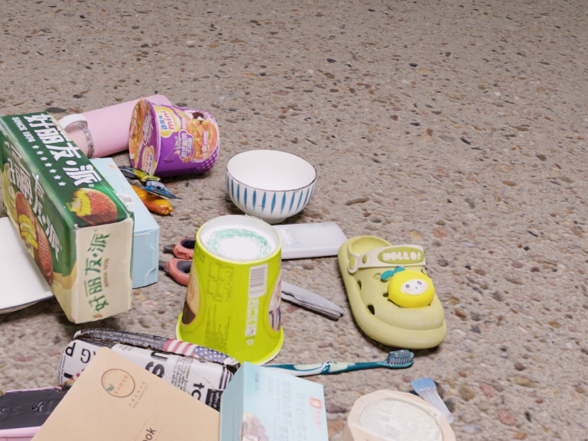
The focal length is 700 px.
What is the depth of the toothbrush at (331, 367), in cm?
68.6
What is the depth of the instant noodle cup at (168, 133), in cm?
95.9
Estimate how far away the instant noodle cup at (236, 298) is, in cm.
68.7
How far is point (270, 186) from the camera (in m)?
0.87
